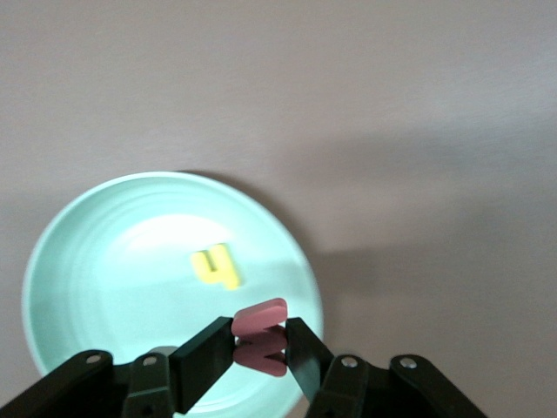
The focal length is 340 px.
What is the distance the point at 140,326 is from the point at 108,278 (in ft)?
0.140

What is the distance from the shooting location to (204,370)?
11.0 cm

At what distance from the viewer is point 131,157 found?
0.771 feet

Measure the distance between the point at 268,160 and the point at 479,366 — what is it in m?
0.212

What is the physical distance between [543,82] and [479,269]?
5.02 inches

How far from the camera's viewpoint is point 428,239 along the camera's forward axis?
0.232m

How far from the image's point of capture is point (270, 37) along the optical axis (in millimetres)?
219

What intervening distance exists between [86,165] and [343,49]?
19.3cm

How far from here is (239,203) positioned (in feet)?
0.705

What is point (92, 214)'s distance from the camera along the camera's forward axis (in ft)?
0.743

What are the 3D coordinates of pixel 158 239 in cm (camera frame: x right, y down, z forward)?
(-8.6, 1.8, 23.7)

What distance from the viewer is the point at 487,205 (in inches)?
8.91

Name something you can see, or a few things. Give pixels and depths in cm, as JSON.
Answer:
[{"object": "plate", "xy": [78, 253], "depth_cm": 23.5}]

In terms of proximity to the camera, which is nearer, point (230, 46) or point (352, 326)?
point (230, 46)

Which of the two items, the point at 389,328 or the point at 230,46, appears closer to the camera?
the point at 230,46

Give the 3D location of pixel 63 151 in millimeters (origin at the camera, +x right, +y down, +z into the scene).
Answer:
(-154, -44, 237)

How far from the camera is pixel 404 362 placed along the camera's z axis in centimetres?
10.5
